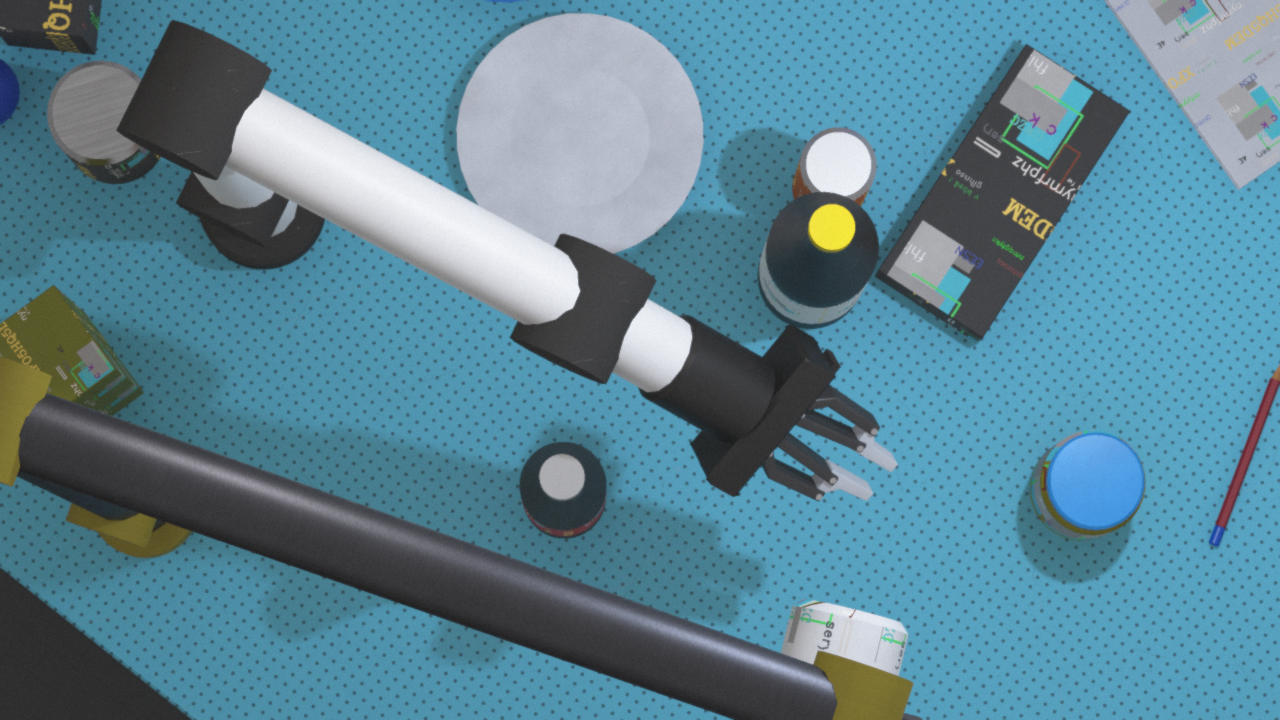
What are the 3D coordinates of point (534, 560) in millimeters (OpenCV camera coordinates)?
(-76, 144, 3211)

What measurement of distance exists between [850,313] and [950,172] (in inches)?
4.97

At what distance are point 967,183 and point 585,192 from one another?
27.5 centimetres

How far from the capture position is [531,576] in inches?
97.96

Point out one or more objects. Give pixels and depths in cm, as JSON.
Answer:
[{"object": "box", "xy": [68, 353], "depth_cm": 302.6}, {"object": "jar", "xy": [1087, 485], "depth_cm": 311.4}]

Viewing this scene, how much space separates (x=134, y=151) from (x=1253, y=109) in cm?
80.3

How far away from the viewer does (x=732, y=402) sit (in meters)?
2.907

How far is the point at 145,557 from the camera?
10.469 ft

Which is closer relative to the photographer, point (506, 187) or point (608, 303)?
point (608, 303)

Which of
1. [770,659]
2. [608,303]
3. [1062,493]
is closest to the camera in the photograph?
[770,659]

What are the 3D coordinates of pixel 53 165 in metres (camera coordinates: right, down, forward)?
(-0.423, -0.140, 3.233)

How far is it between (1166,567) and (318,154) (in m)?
0.794

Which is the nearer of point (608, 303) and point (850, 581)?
point (608, 303)

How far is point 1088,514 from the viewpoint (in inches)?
122.53

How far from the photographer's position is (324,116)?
127.47 inches

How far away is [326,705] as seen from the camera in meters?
3.200

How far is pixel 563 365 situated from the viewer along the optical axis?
9.469 feet

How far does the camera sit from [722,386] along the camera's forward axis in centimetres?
290.0
